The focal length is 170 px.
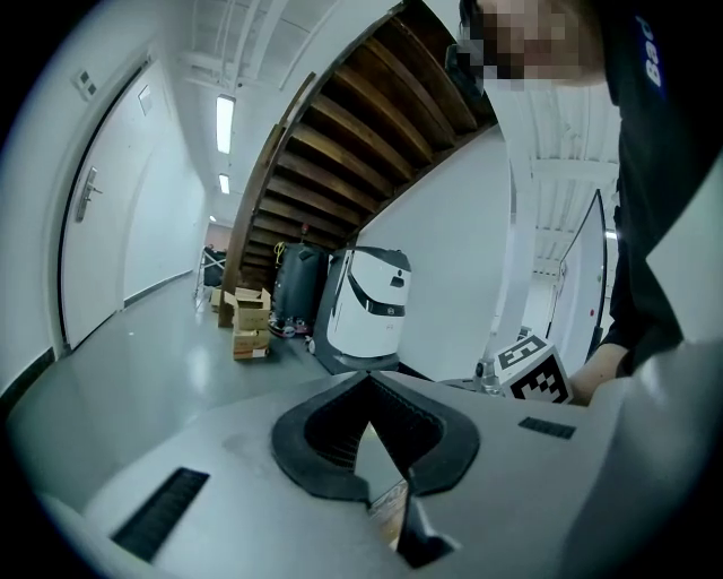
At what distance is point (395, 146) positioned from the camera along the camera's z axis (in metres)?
1.318

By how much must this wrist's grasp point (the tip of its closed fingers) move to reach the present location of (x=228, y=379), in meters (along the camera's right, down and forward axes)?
(-0.896, 0.544, 0.757)

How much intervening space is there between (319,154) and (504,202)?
1.586 metres

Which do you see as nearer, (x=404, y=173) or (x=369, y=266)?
(x=369, y=266)

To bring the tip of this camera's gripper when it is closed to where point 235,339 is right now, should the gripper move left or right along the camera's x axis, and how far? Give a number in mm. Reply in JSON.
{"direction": "left", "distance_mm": 974}

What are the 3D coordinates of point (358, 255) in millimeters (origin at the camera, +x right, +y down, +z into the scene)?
(-38, -261, 1292)

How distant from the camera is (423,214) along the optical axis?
62.33 inches

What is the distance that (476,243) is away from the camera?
119.2 centimetres

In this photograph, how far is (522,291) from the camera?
144.8cm

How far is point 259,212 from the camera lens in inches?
64.35

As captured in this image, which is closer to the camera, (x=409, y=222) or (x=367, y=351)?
(x=367, y=351)

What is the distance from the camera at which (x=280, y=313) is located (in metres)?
1.779

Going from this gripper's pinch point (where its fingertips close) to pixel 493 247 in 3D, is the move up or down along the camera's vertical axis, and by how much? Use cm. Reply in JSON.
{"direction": "up", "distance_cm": 37.3}

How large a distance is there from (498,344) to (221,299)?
3006 mm

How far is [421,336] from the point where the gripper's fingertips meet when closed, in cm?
147.7

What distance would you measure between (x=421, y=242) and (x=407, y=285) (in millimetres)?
483

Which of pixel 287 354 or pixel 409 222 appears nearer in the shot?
pixel 287 354

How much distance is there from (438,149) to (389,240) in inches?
43.68

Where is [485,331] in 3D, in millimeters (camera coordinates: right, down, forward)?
(893, 317, 1075)

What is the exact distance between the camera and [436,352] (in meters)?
1.323

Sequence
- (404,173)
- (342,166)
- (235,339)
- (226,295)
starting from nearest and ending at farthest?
(235,339)
(226,295)
(342,166)
(404,173)

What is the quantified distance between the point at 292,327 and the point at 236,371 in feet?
2.820

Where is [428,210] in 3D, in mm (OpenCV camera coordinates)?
(644, -773, 1537)

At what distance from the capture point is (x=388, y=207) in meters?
1.946

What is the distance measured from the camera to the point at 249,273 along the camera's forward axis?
8.134 feet

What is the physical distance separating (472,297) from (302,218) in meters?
1.903

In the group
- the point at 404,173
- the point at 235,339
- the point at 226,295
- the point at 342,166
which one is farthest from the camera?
the point at 404,173
